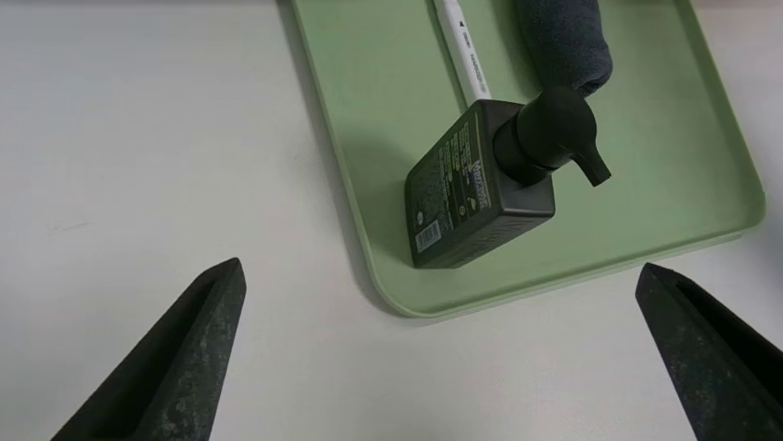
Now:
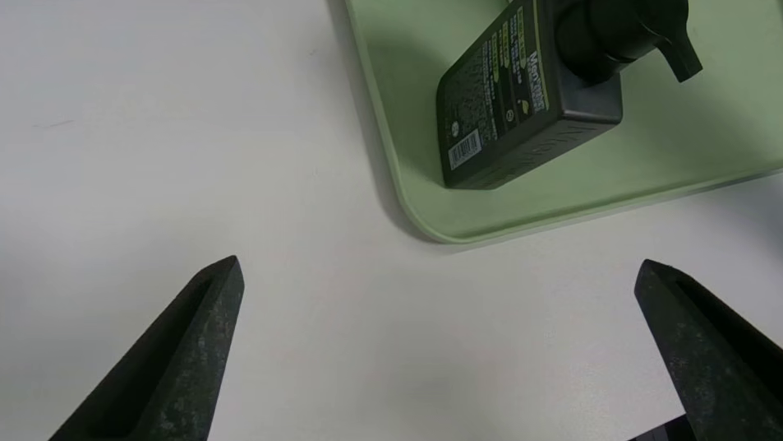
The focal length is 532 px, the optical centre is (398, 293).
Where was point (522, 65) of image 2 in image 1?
[469, 169]
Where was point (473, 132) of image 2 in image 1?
[434, 222]
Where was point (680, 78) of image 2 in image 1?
[593, 183]
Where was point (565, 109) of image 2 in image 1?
[504, 207]
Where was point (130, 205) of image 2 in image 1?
[134, 293]
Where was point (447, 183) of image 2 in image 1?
[415, 264]
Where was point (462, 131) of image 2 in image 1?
[425, 220]
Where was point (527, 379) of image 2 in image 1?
[496, 440]
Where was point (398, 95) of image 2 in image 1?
[371, 189]
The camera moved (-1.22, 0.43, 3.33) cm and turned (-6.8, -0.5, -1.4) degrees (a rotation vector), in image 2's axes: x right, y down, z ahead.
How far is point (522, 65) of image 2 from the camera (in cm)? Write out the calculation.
In image 1: (469, 169)
Lens distortion: small
With the camera's turn undone = (469, 169) rotated by (6.8, 0.5, 1.4) degrees = (480, 102)
Shift in x = 480 - 522 = -42 px
Pixels from centre = 480 - 398 = 82 px
Depth = (focal length · move right - pixels from centre · move ahead) / shift = (532 · (-1.22) - 82 · 3.33) / (-42) = (-649.04 - 273.06) / (-42) = -922.1 / (-42) = 22.0 cm
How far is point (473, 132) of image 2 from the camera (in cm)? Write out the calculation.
In image 1: (434, 222)
Lens distortion: small
With the camera's turn undone = (434, 222) rotated by (6.8, 0.5, 1.4) degrees = (442, 157)
Shift in x = 442 - 473 = -31 px
Pixels from centre = 442 - 398 = 44 px
Depth = (focal length · move right - pixels from centre · move ahead) / shift = (532 · (-1.22) - 44 · 3.33) / (-31) = (-649.04 - 146.52) / (-31) = -795.56 / (-31) = 25.7 cm
